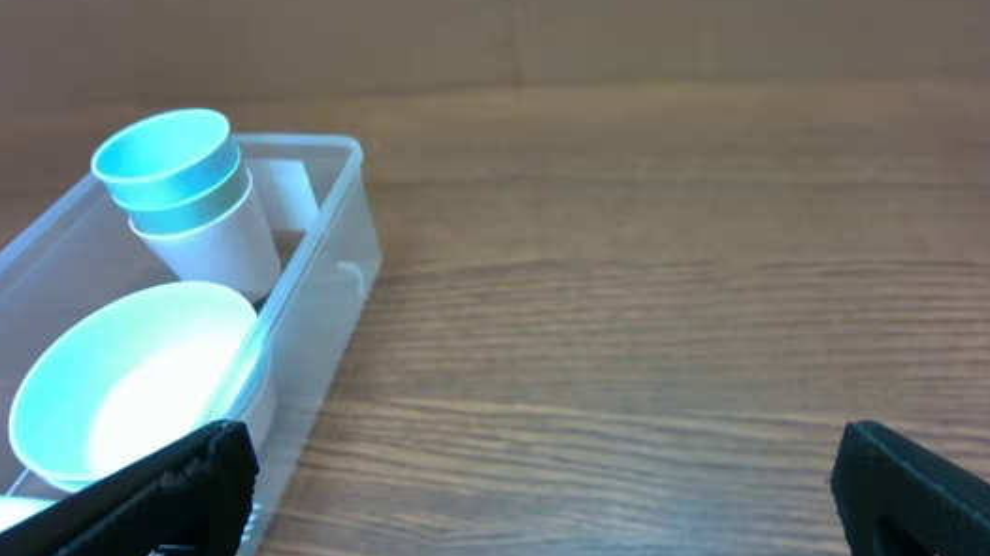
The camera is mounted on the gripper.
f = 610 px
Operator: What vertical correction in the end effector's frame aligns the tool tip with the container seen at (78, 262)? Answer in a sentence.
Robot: The TCP, moving up or down in the gripper's own frame to center on the container seen at (78, 262), needs to go 106mm down.
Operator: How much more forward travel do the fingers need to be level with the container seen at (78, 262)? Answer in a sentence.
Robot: Only counting the approach direction, the container seen at (78, 262) is forward of the fingertip plane by 269mm.
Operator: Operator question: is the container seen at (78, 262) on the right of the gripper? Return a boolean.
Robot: False
